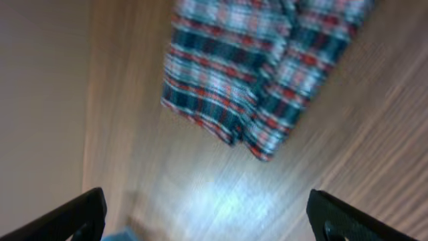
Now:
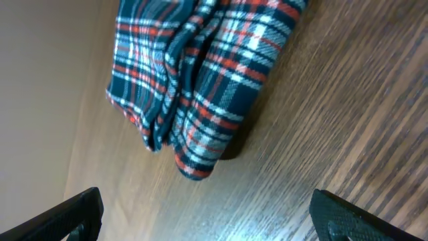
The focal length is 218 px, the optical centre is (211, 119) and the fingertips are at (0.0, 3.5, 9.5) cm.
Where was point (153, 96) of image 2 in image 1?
[229, 113]
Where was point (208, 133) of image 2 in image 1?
[275, 136]
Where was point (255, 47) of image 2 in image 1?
[309, 90]
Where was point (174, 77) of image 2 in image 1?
[253, 105]
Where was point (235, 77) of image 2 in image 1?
[295, 105]
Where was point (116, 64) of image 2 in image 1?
[177, 83]
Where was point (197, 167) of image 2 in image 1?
[267, 155]
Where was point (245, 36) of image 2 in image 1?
[300, 81]
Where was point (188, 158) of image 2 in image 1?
[261, 150]
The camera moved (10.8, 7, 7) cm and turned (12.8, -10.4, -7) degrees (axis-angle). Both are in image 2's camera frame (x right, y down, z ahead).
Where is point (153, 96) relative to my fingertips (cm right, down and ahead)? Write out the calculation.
In image 1: (229, 113)
Lens distortion: small
With the camera's turn undone = (229, 113) rotated by (-12.8, 10.4, 7) degrees = (268, 168)
Disparity in x = 268 - 153 = 115 px
Pixels from centre = 268 - 211 = 57 px
Depth = (focal length * move right - pixels from centre * move ahead) / disparity = (218 * 10.8 - 57 * 7) / 115 = (2354.4 - 399) / 115 = 1955.4 / 115 = 17.0 cm
Right of the camera = (x - centre x) * depth / focal length = (153 - 211) * 17.0 / 218 = -4.5 cm
Down from the camera = (y - centre y) * depth / focal length = (96 - 119) * 17.0 / 218 = -1.8 cm
From the fingertips = (right, down, depth) - fingertips = (-4.5, -1.8, 17.0) - (0.0, 3.5, 9.5) = (-4.5, -5.3, 7.5) cm
Between the fingers? no
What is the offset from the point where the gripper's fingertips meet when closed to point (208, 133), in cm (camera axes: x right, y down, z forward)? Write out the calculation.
In image 1: (275, 136)
Lens distortion: small
With the camera's turn undone = (275, 136) rotated by (-12.8, 10.4, 7) degrees = (319, 202)
Disparity in x = 319 - 208 = 111 px
Pixels from centre = 319 - 211 = 108 px
Depth = (focal length * move right - pixels from centre * move ahead) / disparity = (218 * 10.8 - 108 * 7) / 111 = (2354.4 - 756) / 111 = 1598.4 / 111 = 14.4 cm
Right of the camera = (x - centre x) * depth / focal length = (208 - 211) * 14.4 / 218 = -0.2 cm
Down from the camera = (y - centre y) * depth / focal length = (133 - 119) * 14.4 / 218 = 0.9 cm
From the fingertips = (right, down, depth) - fingertips = (-0.2, 0.9, 14.4) - (0.0, 3.5, 9.5) = (-0.2, -2.6, 4.9) cm
Between the fingers? no
